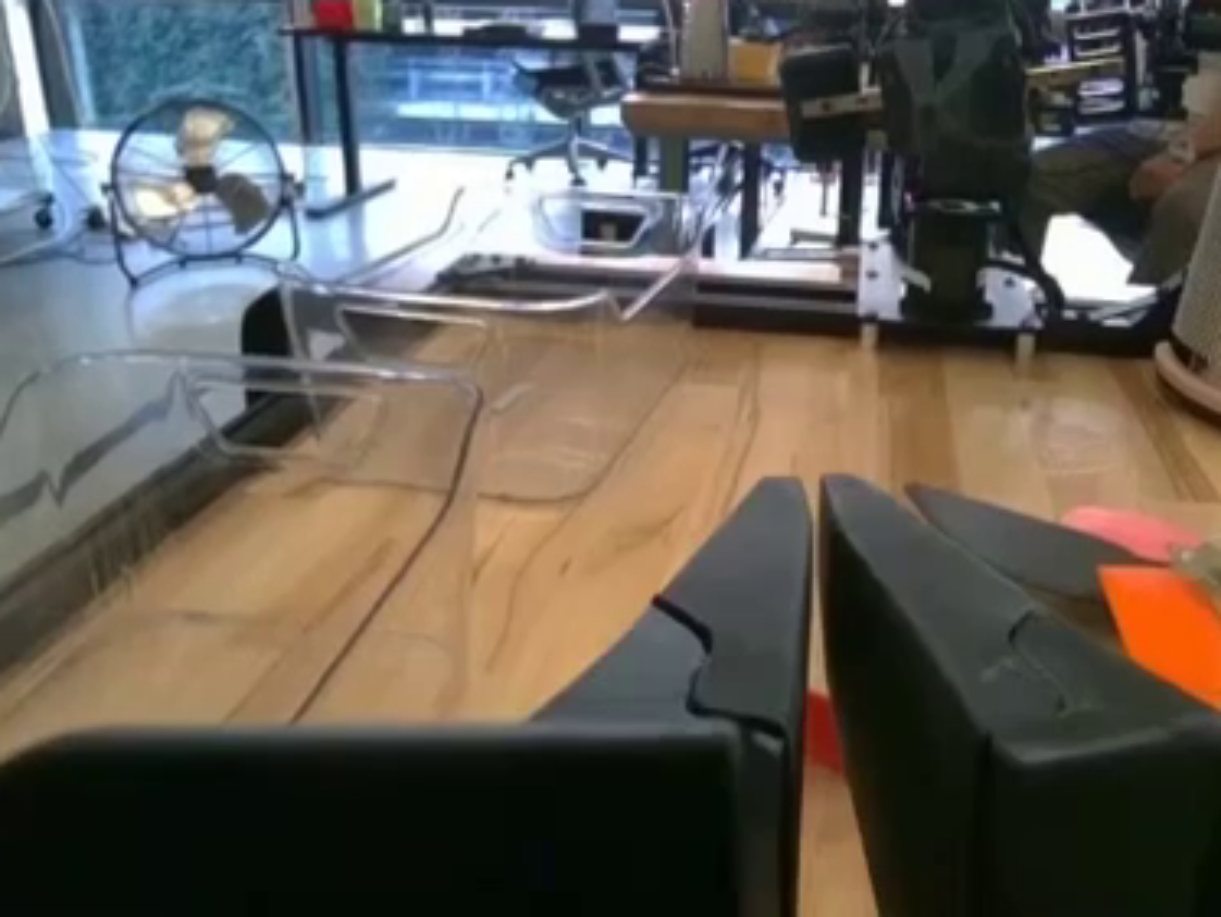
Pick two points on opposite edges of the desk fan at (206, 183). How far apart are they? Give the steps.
Physical size: about 64.1 cm
Edges: (113, 199), (281, 171)
Apparent size = sqrt((281 - 113)^2 + (199 - 171)^2) = 170 px
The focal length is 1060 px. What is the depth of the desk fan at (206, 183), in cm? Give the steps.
Depth = focal length * physical size / apparent size = 1060 * 64.1 / 170 = 399.7 cm
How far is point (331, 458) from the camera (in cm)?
55.4
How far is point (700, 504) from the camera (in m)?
0.524
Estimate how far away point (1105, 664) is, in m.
0.066
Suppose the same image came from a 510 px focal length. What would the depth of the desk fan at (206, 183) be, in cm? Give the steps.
Depth = focal length * physical size / apparent size = 510 * 64.1 / 170 = 192.3 cm
